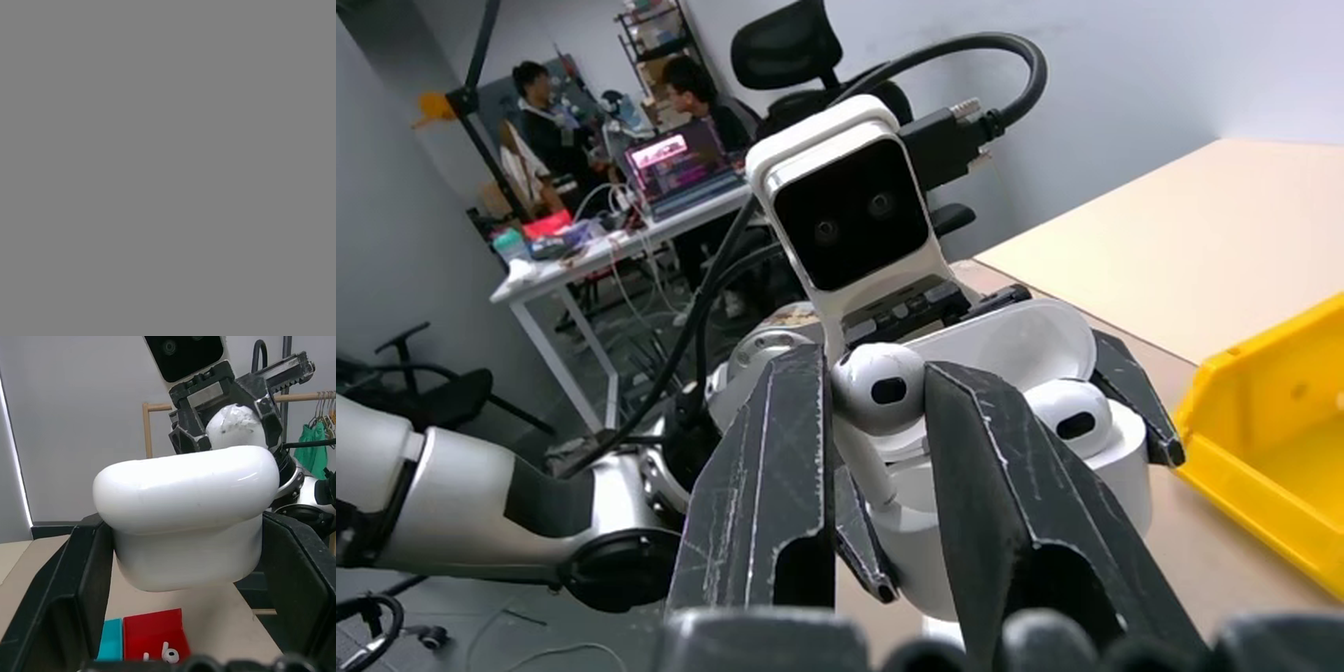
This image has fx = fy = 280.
(1) how much further back is the spot at pixel (267,638) compared to the white case located at (186,518)
Solution: 252 mm.
(2) Estimate depth: the spot at pixel (111,467).
Solution: 80 mm.
(3) How far is the spot at pixel (242,463) from me, looking through this camera?
Solution: 76 mm.
(4) Would you say the spot at pixel (222,482) sits under 130 mm away from the camera? Answer yes or no.
Solution: Yes.
(5) quick q: the spot at pixel (85,547) under 150 mm from the cam? Answer yes or no.
Solution: Yes.
(6) Need depth of the spot at pixel (208,459) from the camera.
Solution: 77 mm.
(7) I'd like the distance from the camera to the spot at pixel (205,372).
Solution: 168 mm.
(8) The spot at pixel (208,459) and the white case located at (186,518): distance?
Solution: 18 mm.
